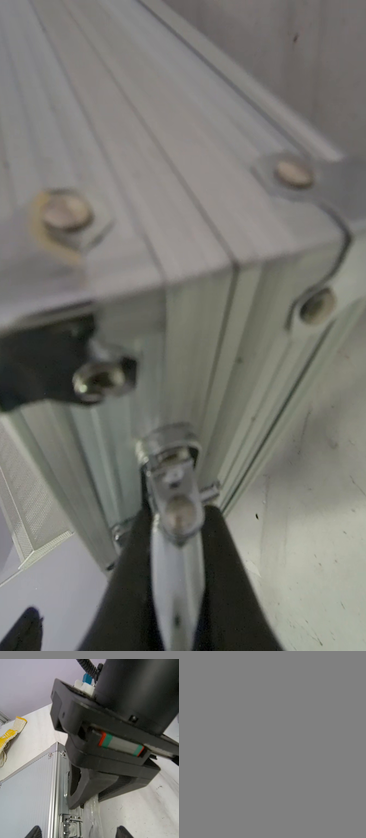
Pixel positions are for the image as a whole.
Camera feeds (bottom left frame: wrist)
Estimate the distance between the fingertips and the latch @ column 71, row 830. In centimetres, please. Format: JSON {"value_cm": 3.1}
